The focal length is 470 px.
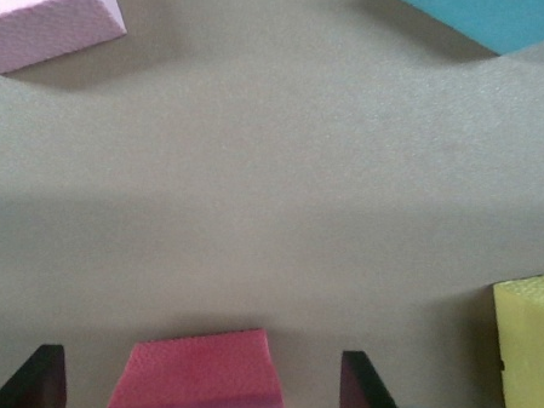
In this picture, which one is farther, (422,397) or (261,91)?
(422,397)

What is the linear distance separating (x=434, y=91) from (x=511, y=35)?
0.115ft

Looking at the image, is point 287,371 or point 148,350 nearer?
point 148,350

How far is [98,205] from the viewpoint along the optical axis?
0.661 ft

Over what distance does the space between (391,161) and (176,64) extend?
10.4 cm

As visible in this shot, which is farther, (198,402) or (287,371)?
(287,371)

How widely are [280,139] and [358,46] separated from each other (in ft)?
0.17

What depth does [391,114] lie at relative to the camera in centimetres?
21.1

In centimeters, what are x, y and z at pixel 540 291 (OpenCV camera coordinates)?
(11.3, 3.7, 20.7)

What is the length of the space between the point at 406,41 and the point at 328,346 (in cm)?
14.0

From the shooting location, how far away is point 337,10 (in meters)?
0.20

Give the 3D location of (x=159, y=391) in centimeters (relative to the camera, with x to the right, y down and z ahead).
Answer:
(-3.9, 6.4, 15.8)

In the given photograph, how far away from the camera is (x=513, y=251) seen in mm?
222

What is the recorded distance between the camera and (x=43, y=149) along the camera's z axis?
197 mm

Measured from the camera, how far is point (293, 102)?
0.21 metres

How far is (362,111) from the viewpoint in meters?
0.21

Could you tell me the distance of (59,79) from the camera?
195mm

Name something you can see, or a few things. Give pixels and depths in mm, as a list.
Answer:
- deep pink block (194, 402): 151 mm
